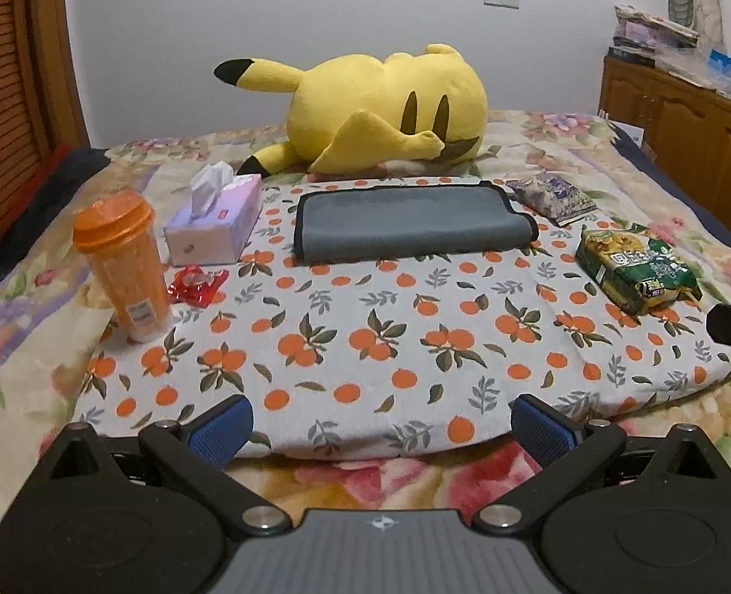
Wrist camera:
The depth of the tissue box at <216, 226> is 17in.
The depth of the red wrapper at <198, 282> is 17in.
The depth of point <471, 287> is 17in.
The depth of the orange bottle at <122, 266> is 12in.
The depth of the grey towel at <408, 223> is 20in.
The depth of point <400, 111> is 27in.
